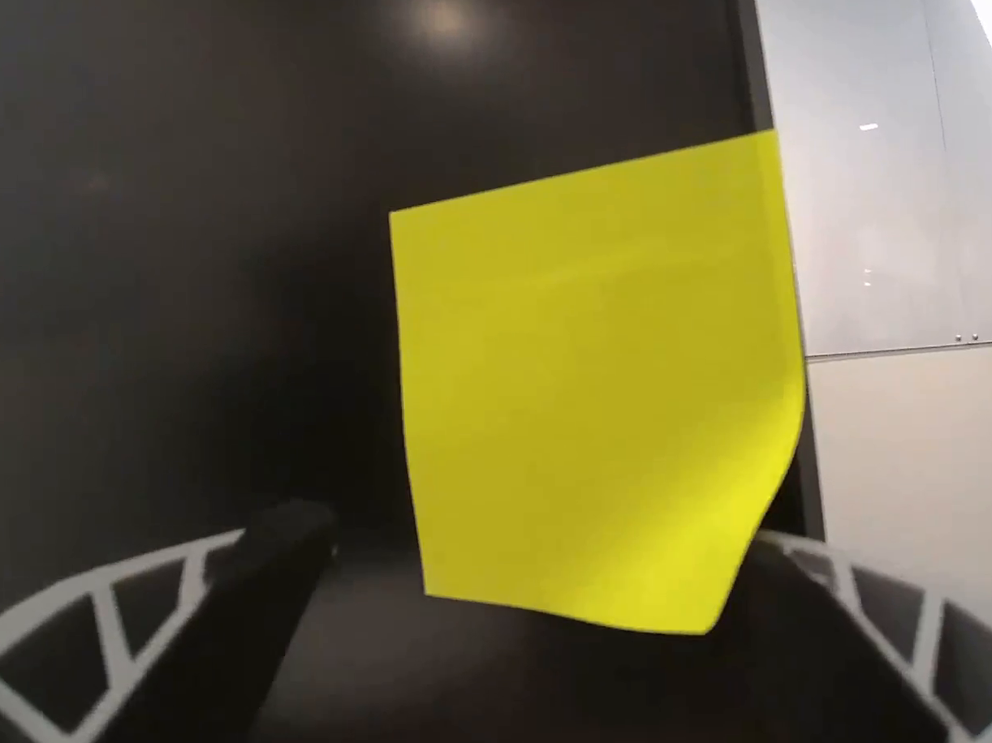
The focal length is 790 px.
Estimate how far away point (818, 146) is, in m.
2.437
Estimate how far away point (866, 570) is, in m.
0.094
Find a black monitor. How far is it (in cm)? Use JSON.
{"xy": [65, 294], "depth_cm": 22.1}
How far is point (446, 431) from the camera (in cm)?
14.4
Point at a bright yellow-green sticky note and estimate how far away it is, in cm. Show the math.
Location: (599, 322)
Endpoints: (577, 173), (630, 628)
Apparent size = sqrt((630 - 577)^2 + (628 - 173)^2) = 458 px
Real size ≈ 7.4 cm
Depth = focal length * real size / apparent size = 790 * 7.4 / 458 = 12.8 cm
